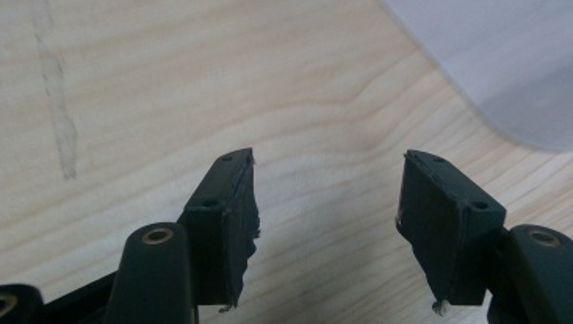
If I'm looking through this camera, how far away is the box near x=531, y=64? It's roughly 15.7 cm from the lens.
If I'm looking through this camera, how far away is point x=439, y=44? It's roughly 16.7 cm from the lens.
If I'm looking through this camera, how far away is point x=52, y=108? It's roughly 16.4 cm from the lens.
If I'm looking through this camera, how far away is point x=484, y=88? It's roughly 15.2 cm from the lens.
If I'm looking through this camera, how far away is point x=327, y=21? It's roughly 18.2 cm from the lens.
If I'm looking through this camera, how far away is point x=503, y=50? It's roughly 16.2 cm from the lens.
